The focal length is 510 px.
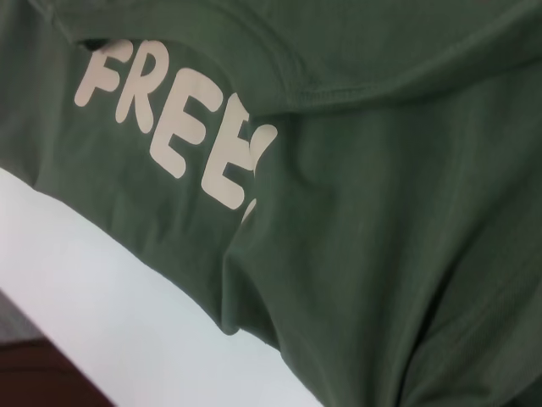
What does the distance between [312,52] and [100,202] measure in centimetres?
16.0

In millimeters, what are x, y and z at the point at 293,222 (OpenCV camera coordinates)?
(8, 8, 231)

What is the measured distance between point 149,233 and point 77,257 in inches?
2.77

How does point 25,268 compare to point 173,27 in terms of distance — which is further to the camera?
point 25,268

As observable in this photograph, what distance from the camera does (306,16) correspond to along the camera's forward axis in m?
0.25

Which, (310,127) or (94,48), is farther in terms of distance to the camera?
(94,48)

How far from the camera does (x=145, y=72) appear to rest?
0.31 m

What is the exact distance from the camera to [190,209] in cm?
27.8

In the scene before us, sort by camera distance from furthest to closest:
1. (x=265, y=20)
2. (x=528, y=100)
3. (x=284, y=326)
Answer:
(x=265, y=20) → (x=284, y=326) → (x=528, y=100)

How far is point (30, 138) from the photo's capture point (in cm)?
36.7

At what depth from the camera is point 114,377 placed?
0.983 feet

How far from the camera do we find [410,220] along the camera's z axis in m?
0.21

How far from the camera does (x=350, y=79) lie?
233mm

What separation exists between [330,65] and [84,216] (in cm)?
18.5

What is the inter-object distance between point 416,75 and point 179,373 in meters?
0.19

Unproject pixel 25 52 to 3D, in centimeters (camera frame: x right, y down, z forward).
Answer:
(-18.2, -11.1, 37.7)

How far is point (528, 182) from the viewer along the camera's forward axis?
19.1 centimetres

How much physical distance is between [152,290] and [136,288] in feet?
0.04

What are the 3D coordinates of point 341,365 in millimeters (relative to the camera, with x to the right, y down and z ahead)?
(27, 65, 210)

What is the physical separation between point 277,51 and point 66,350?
22.6 cm

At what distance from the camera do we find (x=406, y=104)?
22.0 centimetres

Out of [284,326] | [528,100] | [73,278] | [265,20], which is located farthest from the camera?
[73,278]

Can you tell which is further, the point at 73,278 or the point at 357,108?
the point at 73,278
